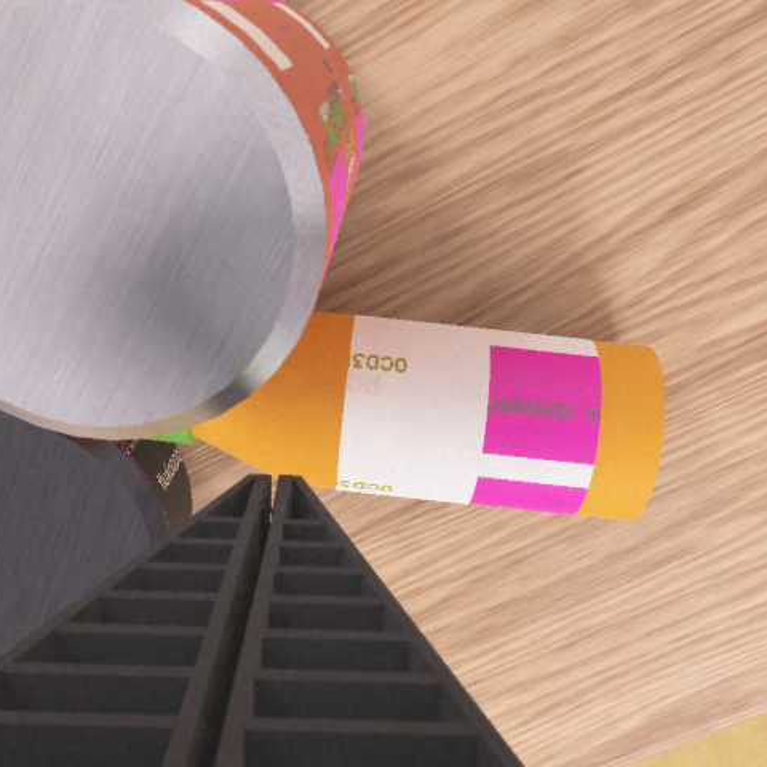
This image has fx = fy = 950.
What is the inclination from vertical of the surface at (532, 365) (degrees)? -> 30
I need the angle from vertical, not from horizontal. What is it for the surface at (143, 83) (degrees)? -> 90
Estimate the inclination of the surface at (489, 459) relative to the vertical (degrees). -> 87
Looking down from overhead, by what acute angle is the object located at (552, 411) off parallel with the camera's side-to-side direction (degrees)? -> 6
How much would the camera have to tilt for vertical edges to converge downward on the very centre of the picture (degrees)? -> 22
